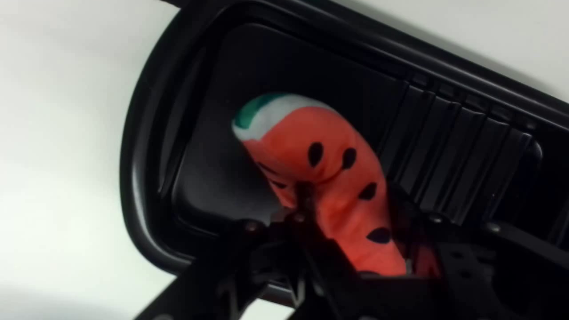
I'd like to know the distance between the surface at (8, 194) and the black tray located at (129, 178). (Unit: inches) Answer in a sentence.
Between the surface at (8, 194) and the black tray located at (129, 178), the distance is 3.3 inches.
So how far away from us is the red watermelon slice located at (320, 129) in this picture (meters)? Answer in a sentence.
In this image, the depth of the red watermelon slice located at (320, 129) is roughly 0.143 meters.
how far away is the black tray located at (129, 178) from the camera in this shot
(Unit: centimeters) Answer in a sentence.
The range from the camera to the black tray located at (129, 178) is 15.8 centimeters.
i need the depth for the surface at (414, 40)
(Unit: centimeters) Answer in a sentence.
Looking through the camera, the surface at (414, 40) is about 15.9 centimeters away.
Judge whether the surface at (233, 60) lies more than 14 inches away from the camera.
Nope.
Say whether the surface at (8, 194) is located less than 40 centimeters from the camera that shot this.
Yep.
